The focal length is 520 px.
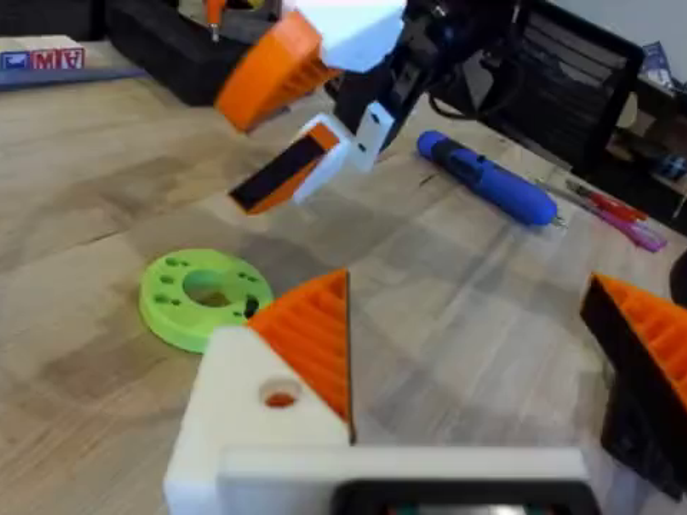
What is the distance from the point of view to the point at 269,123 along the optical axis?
65.0 cm

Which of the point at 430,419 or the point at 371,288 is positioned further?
the point at 371,288

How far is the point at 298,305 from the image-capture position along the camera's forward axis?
0.143m

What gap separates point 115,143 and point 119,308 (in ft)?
0.720

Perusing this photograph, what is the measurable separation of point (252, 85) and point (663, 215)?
1.991m

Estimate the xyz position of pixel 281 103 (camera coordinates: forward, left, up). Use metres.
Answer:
(0.264, 0.031, 0.078)

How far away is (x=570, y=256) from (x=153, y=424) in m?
0.532

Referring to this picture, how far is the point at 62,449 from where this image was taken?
0.264 meters

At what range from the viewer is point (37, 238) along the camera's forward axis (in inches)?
14.58

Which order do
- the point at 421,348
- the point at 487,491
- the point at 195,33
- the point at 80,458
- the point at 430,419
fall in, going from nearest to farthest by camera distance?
the point at 487,491 < the point at 80,458 < the point at 430,419 < the point at 421,348 < the point at 195,33

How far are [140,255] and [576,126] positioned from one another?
1681 mm

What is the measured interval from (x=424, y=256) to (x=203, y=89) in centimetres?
31.9

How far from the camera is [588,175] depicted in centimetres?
179.3

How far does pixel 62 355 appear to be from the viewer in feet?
1.001

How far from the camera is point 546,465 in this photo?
8.5cm

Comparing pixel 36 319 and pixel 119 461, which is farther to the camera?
pixel 36 319

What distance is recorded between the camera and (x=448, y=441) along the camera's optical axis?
1.157 feet

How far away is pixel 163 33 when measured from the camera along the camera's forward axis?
605 millimetres

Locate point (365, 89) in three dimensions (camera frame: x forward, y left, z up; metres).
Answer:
(0.334, -0.014, 0.107)

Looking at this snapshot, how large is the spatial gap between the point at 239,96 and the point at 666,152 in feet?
6.621

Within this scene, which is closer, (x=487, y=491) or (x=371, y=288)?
(x=487, y=491)

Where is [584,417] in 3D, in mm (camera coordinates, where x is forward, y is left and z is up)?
(419, -195, -129)

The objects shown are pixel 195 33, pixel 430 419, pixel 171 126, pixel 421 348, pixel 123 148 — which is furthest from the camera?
pixel 195 33
